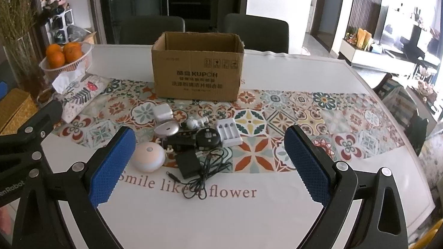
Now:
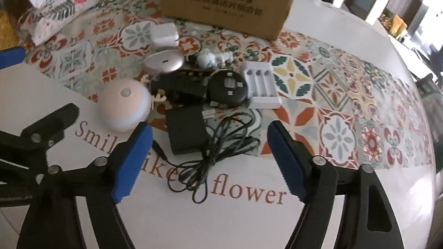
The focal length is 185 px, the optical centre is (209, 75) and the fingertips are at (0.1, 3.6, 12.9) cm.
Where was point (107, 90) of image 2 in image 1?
[136, 150]
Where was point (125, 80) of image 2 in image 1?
[145, 142]
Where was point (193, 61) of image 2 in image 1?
[184, 126]
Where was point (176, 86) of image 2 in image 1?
[177, 141]
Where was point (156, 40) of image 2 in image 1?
[159, 116]
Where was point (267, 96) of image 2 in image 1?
[233, 138]
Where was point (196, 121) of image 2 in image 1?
[193, 158]
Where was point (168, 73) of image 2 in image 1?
[171, 135]
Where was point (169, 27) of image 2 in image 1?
[165, 106]
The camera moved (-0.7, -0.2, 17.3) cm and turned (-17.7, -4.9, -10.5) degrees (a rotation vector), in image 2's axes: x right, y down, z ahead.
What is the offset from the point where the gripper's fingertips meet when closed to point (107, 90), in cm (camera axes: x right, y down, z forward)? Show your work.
In image 1: (136, 150)
Lens distortion: large, but it mostly cancels out here
Corrected for the turn = (136, 150) rotated by (17.7, 4.9, 10.5) degrees = (151, 77)
Shift in x = 151 - 107 = 44 px
Pixels from centre = 151 - 209 = -58 px
Depth = (focal length * move right - pixels from centre * move ahead) / shift = (185 * (-0.7) - (-58) * 17.3) / 44 = (-129.5 - (-1003.4)) / 44 = 873.9 / 44 = 19.9 cm
Right of the camera ~ -12.5 cm
Down from the camera ~ 1.9 cm
From the fingertips = (right, down, depth) - fingertips = (-12.5, 1.9, 19.9) - (0.1, 3.6, 12.9) = (-12.6, -1.7, 7.0) cm
Between the fingers? no
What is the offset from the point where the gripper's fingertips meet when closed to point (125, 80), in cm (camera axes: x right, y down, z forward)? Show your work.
In image 1: (145, 142)
Lens distortion: too large to triangulate
Depth by eye ~ 21.6 cm
Right of the camera ~ -10.6 cm
Down from the camera ~ 0.6 cm
From the fingertips = (right, down, depth) - fingertips = (-10.6, 0.6, 21.6) - (0.1, 3.6, 12.9) = (-10.7, -3.0, 8.7) cm
Between the fingers? no
